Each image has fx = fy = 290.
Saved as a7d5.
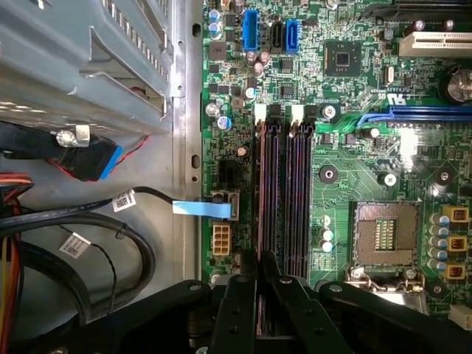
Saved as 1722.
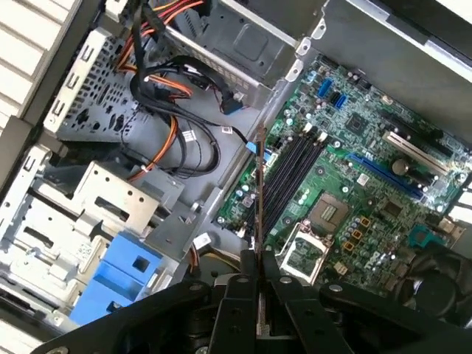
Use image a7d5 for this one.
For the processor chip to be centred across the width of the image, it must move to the left.
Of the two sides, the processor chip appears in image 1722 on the right.
